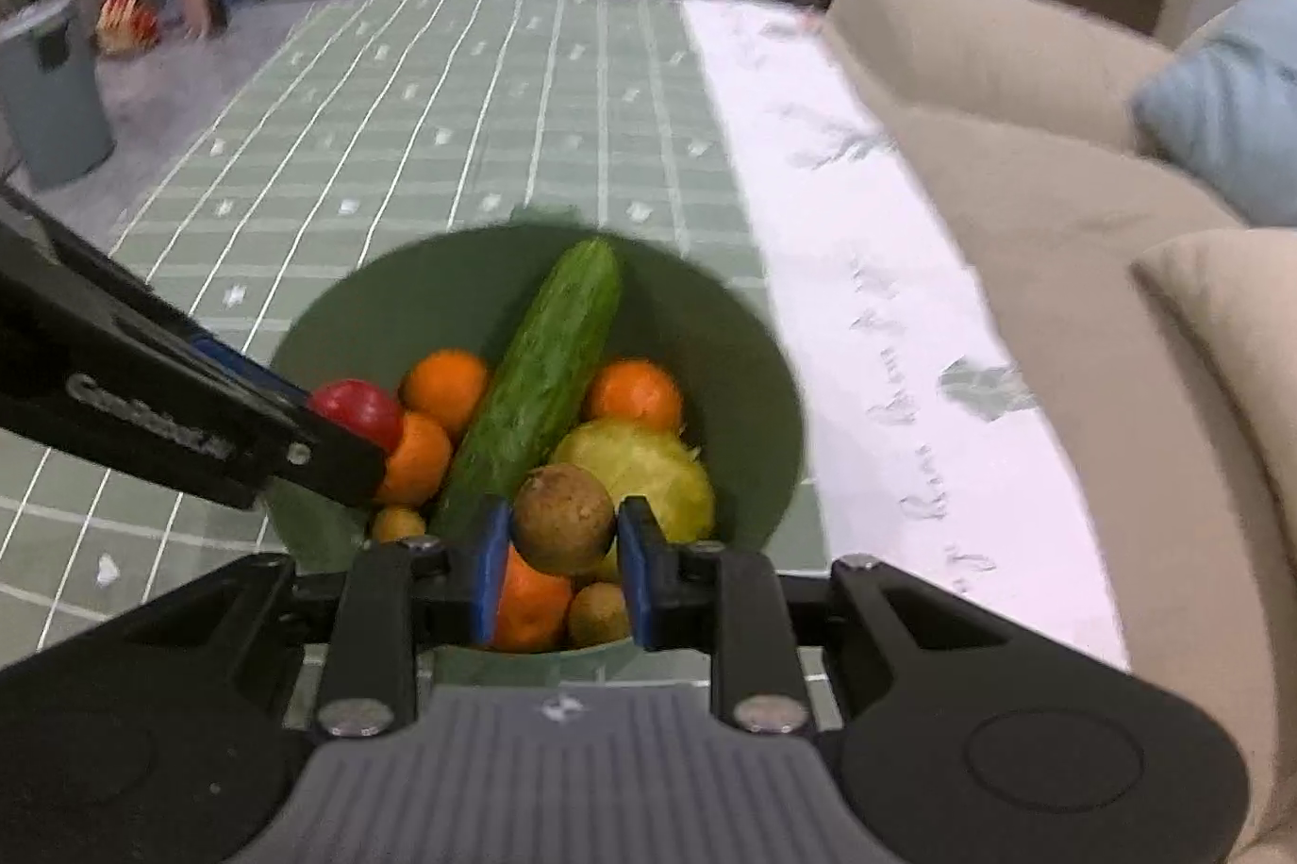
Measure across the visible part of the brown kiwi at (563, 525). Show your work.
Physical size: about 2.3 cm
Opposite edges: (563, 463), (563, 576)
Apparent size = 576 - 463 = 113 px
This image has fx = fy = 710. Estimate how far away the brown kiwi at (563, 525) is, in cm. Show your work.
Depth = focal length * physical size / apparent size = 710 * 2.3 / 113 = 14.5 cm
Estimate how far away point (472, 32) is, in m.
0.703
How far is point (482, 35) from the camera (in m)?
0.693
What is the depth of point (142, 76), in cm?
173.4
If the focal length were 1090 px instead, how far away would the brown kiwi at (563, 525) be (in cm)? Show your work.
Depth = focal length * physical size / apparent size = 1090 * 2.3 / 113 = 22.2 cm
